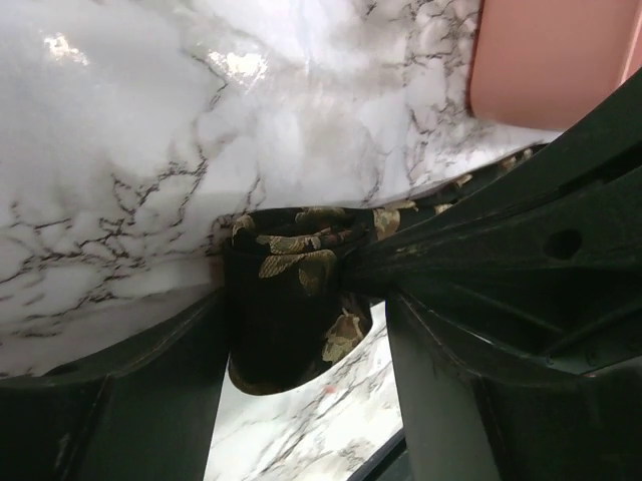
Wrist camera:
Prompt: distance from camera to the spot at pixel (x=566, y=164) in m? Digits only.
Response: 0.106

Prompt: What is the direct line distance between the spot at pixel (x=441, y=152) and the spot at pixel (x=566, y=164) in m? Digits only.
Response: 0.149

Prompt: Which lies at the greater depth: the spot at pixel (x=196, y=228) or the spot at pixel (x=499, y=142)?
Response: spot at pixel (x=499, y=142)

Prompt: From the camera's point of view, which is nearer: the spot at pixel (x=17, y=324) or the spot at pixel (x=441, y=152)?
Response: spot at pixel (x=17, y=324)

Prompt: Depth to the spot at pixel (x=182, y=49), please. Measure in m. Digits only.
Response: 0.116

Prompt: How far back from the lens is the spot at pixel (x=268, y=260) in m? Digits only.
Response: 0.128

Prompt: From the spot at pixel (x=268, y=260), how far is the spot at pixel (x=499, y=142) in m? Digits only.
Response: 0.263

